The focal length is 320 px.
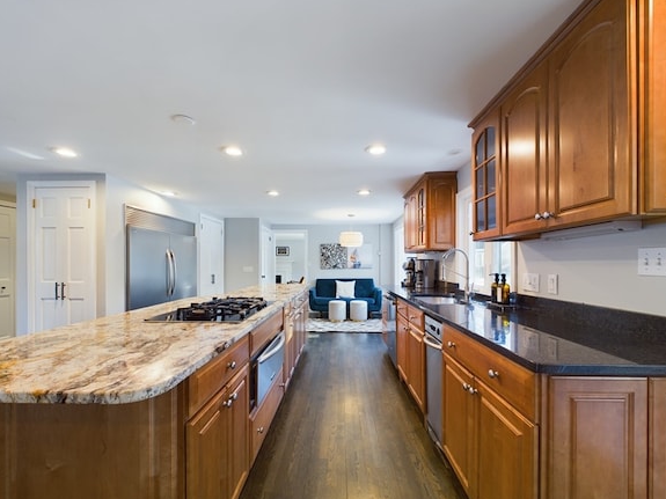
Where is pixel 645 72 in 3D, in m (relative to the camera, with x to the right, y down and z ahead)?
(0.99, -0.56, 1.03)

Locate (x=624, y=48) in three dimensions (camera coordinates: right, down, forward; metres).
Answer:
(0.96, -0.67, 1.07)

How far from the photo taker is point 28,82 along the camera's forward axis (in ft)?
5.70

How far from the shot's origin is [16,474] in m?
1.01

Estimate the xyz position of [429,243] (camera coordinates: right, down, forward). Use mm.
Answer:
(1072, -68, 3627)

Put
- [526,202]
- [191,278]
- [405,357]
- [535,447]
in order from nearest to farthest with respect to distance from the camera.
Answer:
[535,447]
[526,202]
[405,357]
[191,278]

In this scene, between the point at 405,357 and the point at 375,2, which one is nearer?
the point at 375,2

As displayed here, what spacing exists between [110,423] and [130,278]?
11.5ft

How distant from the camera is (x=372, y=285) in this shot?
304 inches

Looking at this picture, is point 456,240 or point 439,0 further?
point 456,240

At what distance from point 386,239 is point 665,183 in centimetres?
726

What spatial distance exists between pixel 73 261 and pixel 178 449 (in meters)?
3.65

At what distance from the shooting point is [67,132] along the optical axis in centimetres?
244

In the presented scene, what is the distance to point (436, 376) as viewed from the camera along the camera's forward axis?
6.96ft

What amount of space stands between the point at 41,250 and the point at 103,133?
7.21 feet

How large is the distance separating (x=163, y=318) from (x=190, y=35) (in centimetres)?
157

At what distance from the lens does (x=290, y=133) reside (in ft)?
8.05

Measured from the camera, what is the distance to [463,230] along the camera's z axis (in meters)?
3.41

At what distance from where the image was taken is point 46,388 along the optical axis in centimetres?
88

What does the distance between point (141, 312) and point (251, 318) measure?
960mm

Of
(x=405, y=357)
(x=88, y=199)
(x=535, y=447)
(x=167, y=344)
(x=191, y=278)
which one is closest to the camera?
(x=535, y=447)

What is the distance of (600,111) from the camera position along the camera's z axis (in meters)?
1.17
